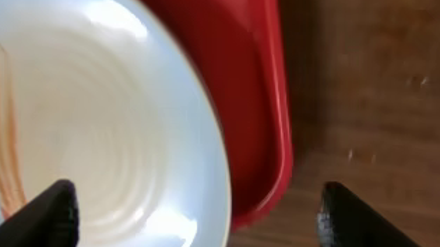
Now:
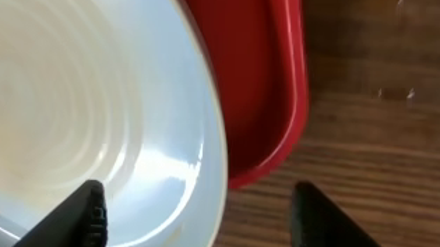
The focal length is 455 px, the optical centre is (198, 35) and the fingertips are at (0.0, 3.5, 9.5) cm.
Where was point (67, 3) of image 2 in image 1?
[114, 76]
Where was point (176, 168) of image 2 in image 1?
[189, 210]
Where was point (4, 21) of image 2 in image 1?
[63, 87]
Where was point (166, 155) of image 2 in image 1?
[183, 198]
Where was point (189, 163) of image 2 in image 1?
[199, 206]
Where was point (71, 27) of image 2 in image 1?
[116, 94]
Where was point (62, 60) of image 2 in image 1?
[105, 120]
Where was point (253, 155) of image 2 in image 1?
[251, 201]
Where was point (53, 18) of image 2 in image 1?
[102, 87]
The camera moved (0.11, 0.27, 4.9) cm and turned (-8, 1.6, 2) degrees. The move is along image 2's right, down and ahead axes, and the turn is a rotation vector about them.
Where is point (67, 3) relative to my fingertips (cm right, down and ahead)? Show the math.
Same point in image 1: (114, 76)
Lens distortion: small
Corrected for the turn = (114, 76) rotated by (8, -1.6, -2) degrees = (101, 16)
Disparity in x = 101 - 67 = 34 px
Pixels from centre = 101 - 198 = -97 px
Depth = (focal length × move right - pixels from centre × move ahead) / disparity = (455 × 0.11 - (-97) × 4.9) / 34 = (50.05 - (-475.3)) / 34 = 525.35 / 34 = 15.5 cm
Right of the camera = (x - centre x) × depth / focal length = (67 - 198) × 15.5 / 455 = -4.5 cm
Down from the camera = (y - centre y) × depth / focal length = (3 - 35) × 15.5 / 455 = -1.1 cm
From the fingertips = (right, down, depth) - fingertips = (-4.5, -1.1, 15.5) - (0.0, 3.5, 9.5) = (-4.5, -4.6, 6.0) cm
If I closed now, would that point be between the fingertips? no
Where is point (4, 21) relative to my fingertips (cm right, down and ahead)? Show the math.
Same point in image 1: (63, 87)
Lens distortion: small
Corrected for the turn = (63, 87) rotated by (8, -1.6, -2) degrees = (51, 28)
Disparity in x = 51 - 4 = 47 px
Pixels from centre = 51 - 198 = -147 px
Depth = (focal length × move right - pixels from centre × move ahead) / disparity = (455 × 0.11 - (-147) × 4.9) / 47 = (50.05 - (-720.3)) / 47 = 770.35 / 47 = 16.4 cm
Right of the camera = (x - centre x) × depth / focal length = (4 - 198) × 16.4 / 455 = -7.0 cm
Down from the camera = (y - centre y) × depth / focal length = (21 - 35) × 16.4 / 455 = -0.5 cm
From the fingertips = (right, down, depth) - fingertips = (-7.0, -0.5, 16.4) - (0.0, 3.5, 9.5) = (-7.0, -4.0, 6.9) cm
If I closed now, would that point be between the fingertips? no
